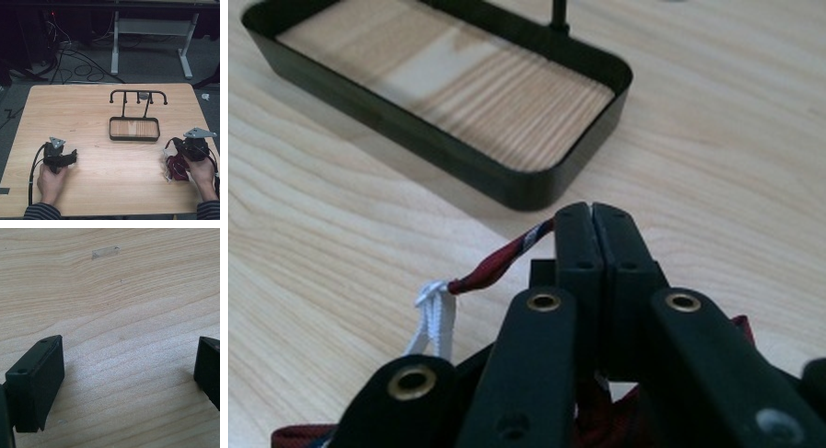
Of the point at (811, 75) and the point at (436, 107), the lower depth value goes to the point at (436, 107).
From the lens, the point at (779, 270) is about 18 centimetres away.
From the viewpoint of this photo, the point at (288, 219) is 19 centimetres away.
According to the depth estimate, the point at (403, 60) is 24 centimetres from the camera.
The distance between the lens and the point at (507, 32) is 25 centimetres.
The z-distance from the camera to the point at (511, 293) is 17 centimetres.
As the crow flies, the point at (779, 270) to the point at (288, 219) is 23 centimetres.
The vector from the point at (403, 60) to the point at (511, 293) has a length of 16 centimetres.
